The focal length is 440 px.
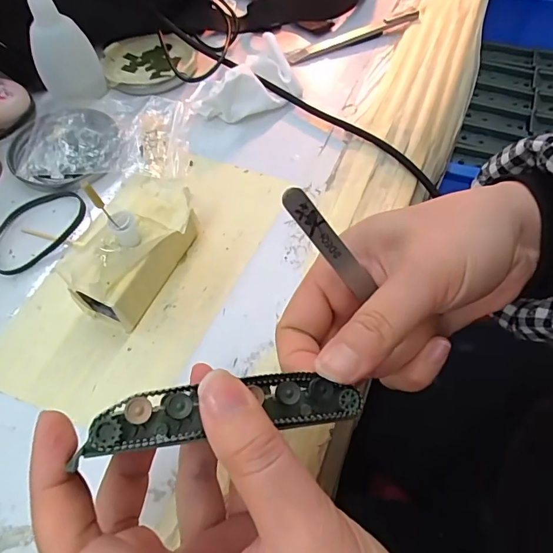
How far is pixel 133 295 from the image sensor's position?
233 millimetres

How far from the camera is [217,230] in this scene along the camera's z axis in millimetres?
286

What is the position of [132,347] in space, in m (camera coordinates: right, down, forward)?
(-0.081, 0.040, 0.245)

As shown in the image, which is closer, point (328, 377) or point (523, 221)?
point (328, 377)

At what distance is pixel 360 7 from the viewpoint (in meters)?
0.432

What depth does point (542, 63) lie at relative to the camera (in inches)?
24.14

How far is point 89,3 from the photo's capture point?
0.369 metres

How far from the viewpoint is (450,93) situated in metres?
0.343

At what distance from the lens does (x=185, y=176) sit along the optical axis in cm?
31.0

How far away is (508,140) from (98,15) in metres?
0.483

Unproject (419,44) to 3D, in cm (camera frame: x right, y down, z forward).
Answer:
(12.4, -20.0, 37.6)

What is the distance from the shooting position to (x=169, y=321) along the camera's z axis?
0.253 meters

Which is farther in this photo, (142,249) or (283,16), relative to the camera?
(283,16)

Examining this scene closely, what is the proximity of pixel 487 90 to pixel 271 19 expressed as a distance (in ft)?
1.154

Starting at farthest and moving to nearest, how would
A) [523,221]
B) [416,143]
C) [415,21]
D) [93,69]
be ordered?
[415,21]
[93,69]
[416,143]
[523,221]

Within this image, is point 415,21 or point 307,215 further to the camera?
point 415,21

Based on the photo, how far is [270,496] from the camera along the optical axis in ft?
0.411

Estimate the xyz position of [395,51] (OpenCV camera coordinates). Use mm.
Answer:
(103, -195, 378)

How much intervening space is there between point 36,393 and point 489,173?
0.883ft

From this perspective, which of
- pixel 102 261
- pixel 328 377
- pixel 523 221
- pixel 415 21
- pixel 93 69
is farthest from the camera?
pixel 415 21

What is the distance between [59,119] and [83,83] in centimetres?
3.8

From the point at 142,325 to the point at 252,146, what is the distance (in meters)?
0.158

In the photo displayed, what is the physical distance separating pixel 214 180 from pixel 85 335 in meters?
0.136
